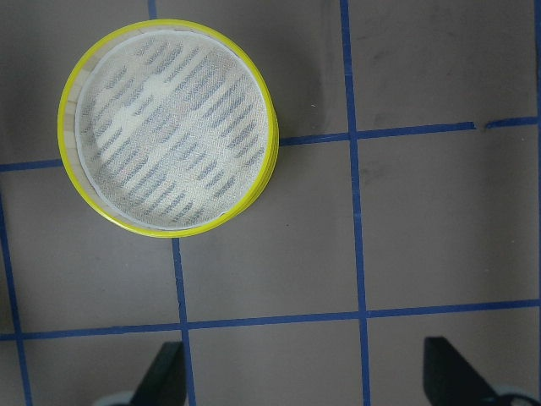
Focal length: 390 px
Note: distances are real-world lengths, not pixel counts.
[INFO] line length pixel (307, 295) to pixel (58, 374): 37.3 cm
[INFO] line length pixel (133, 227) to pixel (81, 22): 29.2 cm
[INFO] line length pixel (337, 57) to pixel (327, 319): 34.1 cm
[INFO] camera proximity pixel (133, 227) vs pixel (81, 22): Pixel (133, 227)
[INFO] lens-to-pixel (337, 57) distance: 48.9 cm
